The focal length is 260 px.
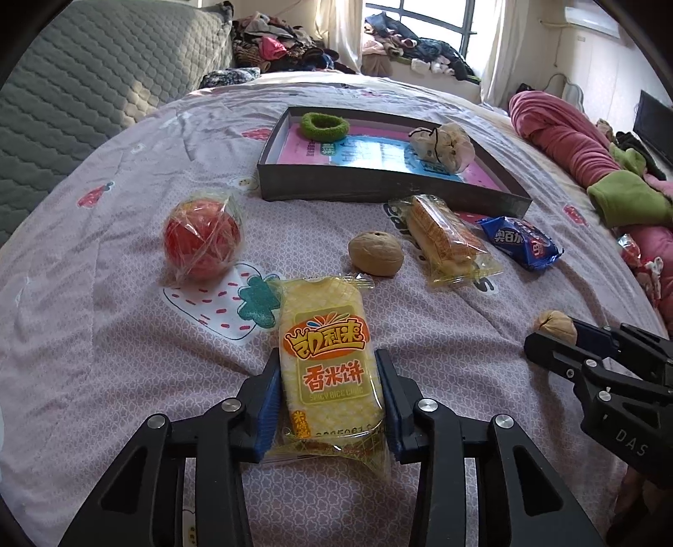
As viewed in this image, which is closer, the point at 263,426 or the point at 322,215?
the point at 263,426

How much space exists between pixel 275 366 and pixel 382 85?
1.28 metres

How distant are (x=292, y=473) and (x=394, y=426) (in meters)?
0.05

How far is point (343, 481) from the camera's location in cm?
8.3

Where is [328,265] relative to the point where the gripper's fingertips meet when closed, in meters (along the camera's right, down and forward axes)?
(-0.002, -0.049, 0.037)

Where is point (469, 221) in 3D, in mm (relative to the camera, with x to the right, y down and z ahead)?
(135, -66, 225)

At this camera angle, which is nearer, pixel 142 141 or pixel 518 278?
pixel 518 278

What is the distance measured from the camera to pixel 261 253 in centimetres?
17.0

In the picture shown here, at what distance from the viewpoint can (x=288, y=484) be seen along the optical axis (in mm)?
81

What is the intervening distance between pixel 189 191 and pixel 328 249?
0.521 feet

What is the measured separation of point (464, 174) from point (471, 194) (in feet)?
0.33

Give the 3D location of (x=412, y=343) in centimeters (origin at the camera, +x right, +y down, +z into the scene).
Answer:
(4.2, 2.9, 12.9)

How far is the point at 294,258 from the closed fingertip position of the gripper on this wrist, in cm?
7.0

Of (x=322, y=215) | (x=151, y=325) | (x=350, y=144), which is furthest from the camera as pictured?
(x=350, y=144)

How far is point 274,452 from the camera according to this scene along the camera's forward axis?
3.52 inches

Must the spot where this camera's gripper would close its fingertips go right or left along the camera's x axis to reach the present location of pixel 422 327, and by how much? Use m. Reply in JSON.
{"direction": "right", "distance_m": 0.050}

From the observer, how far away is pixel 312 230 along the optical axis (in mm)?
193

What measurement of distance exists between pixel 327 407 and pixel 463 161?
1.098 feet

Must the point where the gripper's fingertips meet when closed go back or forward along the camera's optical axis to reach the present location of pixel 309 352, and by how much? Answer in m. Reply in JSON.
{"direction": "back", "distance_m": 0.028}

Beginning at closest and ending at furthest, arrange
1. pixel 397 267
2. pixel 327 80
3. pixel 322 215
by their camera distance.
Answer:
pixel 397 267 → pixel 322 215 → pixel 327 80

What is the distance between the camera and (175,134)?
0.34 m

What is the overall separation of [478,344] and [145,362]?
18.1 centimetres

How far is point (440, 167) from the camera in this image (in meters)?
0.30

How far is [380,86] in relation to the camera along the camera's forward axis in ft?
2.93

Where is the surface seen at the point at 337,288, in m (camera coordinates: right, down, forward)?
(0.002, 0.000, 0.121)

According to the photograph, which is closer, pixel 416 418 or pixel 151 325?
pixel 416 418

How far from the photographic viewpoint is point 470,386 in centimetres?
11.2
